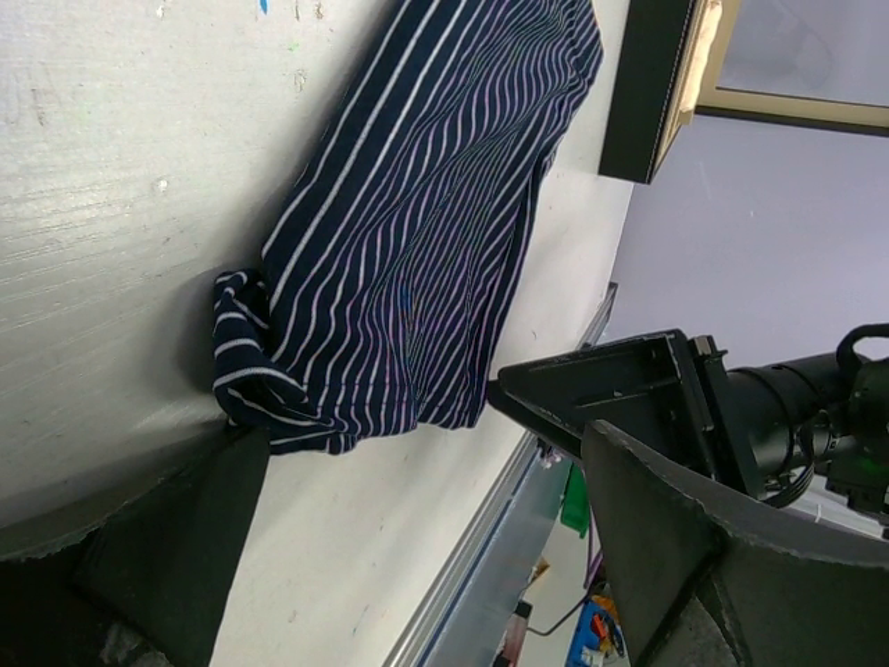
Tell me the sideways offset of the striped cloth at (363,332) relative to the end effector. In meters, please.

left by 0.017 metres

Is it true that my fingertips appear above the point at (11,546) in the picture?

yes

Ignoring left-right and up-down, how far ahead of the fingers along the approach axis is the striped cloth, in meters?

0.023 metres

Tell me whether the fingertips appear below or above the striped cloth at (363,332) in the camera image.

below

